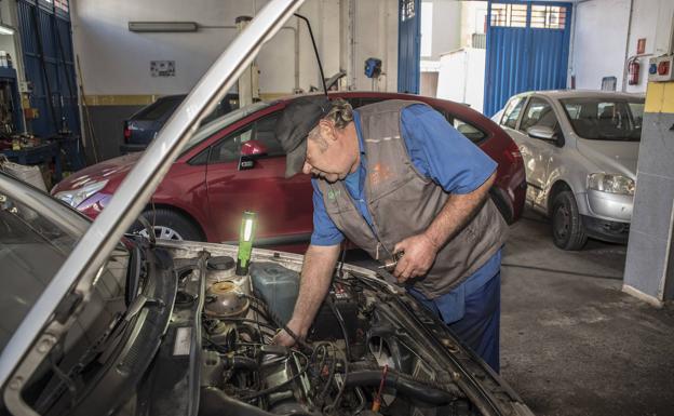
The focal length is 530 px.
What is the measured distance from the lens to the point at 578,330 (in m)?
3.70

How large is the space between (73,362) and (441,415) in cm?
99

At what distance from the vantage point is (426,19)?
19.7m

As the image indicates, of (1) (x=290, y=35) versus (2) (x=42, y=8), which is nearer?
(2) (x=42, y=8)

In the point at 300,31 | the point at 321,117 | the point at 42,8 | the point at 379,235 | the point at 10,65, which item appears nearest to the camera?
the point at 321,117

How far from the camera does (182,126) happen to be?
0.84m

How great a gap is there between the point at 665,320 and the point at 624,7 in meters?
7.83

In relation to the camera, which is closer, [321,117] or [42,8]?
[321,117]

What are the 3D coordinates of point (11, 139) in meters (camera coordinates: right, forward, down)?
(-3.67, 5.96, -0.77)

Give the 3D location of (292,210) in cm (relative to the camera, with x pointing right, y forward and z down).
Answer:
(-36, 422, 2)

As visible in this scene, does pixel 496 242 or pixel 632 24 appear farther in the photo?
pixel 632 24

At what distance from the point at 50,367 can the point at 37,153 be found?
20.1 ft

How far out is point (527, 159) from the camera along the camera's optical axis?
5.99 metres

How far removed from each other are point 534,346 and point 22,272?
9.99ft

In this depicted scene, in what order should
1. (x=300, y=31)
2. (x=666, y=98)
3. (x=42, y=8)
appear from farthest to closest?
(x=300, y=31) > (x=42, y=8) > (x=666, y=98)

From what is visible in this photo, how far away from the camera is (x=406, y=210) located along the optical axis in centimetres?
200

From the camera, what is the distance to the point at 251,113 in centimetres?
428

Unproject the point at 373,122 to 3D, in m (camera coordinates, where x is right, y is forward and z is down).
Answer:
(0.14, 1.98, -0.32)

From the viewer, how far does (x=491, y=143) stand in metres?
4.71

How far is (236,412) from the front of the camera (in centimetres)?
124

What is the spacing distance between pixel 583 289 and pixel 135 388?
411cm

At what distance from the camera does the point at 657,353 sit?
133 inches

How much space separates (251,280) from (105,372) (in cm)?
104
